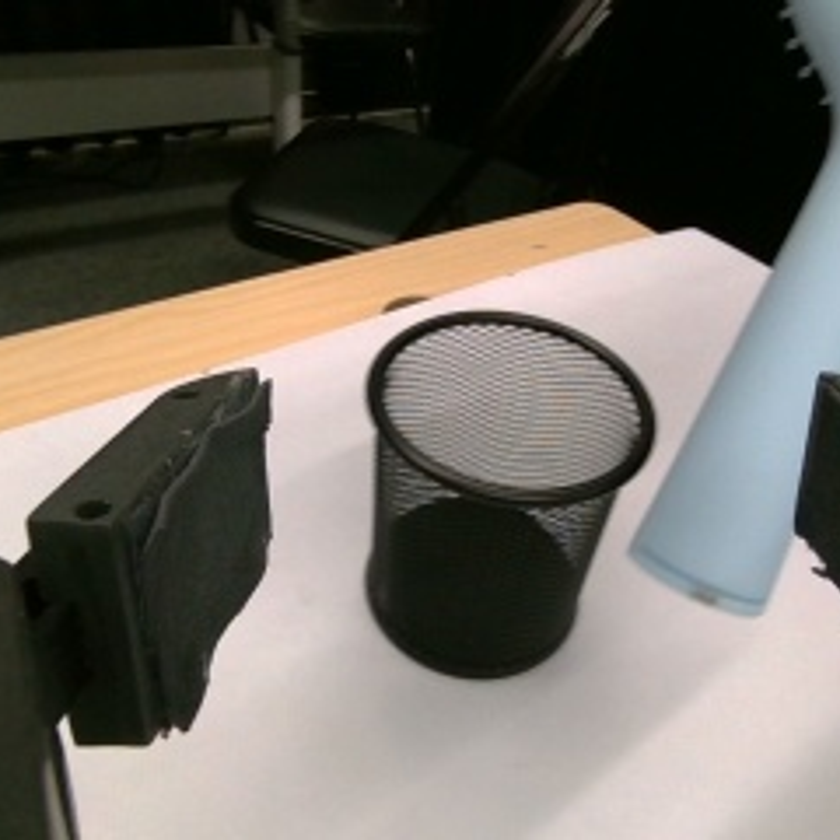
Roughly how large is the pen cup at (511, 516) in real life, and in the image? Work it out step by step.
Real size ~ 12.7 cm
Edges: (511, 313), (511, 673)
Apparent size = 673 - 313 = 360 px
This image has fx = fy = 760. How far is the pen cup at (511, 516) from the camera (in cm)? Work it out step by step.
Depth = focal length * real size / apparent size = 760 * 12.7 / 360 = 26.8 cm
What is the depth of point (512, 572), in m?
0.231
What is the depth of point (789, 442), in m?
0.148
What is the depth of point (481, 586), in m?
0.237
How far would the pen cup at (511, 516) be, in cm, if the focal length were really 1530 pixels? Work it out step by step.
Depth = focal length * real size / apparent size = 1530 * 12.7 / 360 = 54.0 cm
